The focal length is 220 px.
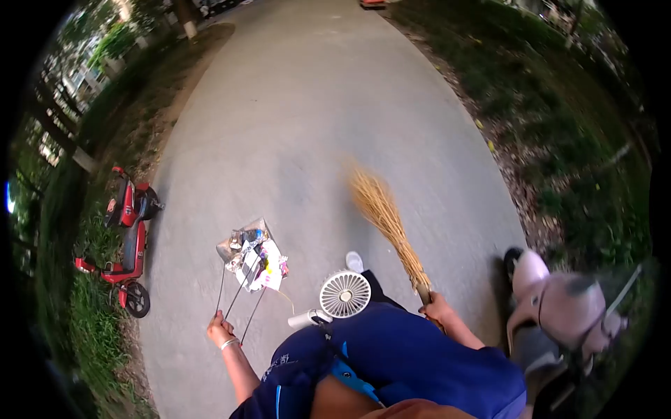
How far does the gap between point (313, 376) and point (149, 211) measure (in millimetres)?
2298

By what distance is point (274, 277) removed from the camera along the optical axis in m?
0.871

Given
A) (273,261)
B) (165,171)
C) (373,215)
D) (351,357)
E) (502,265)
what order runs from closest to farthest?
(351,357) < (273,261) < (373,215) < (502,265) < (165,171)

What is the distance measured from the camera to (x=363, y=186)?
1082mm

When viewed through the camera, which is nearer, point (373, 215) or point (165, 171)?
point (373, 215)

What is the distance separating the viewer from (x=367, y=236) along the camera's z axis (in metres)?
1.345

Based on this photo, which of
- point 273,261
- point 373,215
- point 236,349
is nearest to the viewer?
point 236,349

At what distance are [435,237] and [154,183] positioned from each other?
3069mm

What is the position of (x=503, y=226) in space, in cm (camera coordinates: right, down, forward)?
(123.8, 12.7, 126.9)

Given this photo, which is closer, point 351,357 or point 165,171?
point 351,357

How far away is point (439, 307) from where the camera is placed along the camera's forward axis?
478 millimetres

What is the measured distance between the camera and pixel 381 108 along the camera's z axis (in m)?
1.852

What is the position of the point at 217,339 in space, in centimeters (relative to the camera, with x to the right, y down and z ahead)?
(-30.3, 32.4, 40.4)

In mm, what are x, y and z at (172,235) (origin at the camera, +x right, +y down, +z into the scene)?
(-1626, 257, 1637)

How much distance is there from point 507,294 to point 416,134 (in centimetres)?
145.2

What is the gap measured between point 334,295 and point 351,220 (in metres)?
1.082

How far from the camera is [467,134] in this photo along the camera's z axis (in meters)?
1.541

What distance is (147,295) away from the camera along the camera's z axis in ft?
4.300

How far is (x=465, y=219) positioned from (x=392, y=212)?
79.4 centimetres

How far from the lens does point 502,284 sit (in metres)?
1.136

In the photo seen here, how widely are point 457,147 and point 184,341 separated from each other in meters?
2.717

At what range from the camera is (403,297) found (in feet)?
4.121
